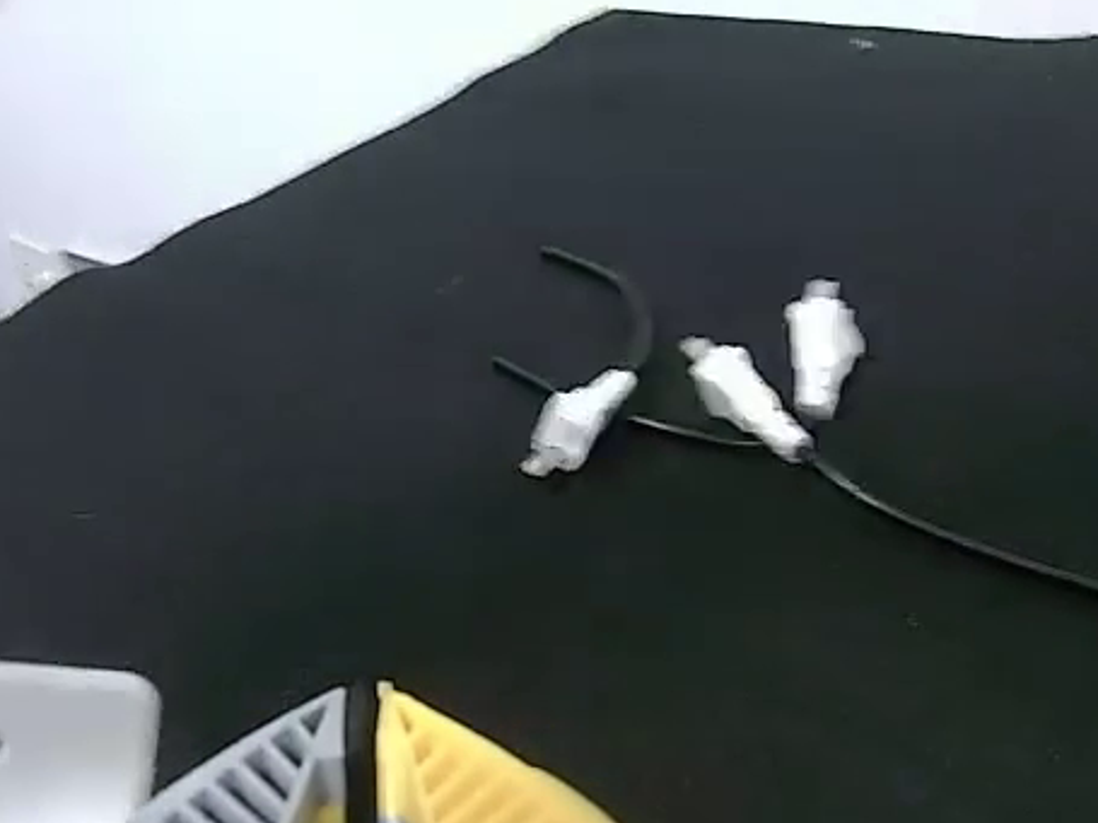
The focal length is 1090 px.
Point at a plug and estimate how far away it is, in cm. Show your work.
Position in the image: (570, 421)
Opposite edges: (547, 401), (597, 434)
Span in the image = √((597 − 547)² + (434 − 401)²) = 60 px
Real span ≈ 1.9 cm
Depth = focal length × real span ÷ span in the image = 1090 × 1.9 ÷ 60 = 34.5 cm
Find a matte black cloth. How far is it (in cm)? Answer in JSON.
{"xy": [218, 474], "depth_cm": 36.7}
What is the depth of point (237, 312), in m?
0.455
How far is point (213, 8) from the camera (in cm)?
98.5
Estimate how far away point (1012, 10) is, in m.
0.637
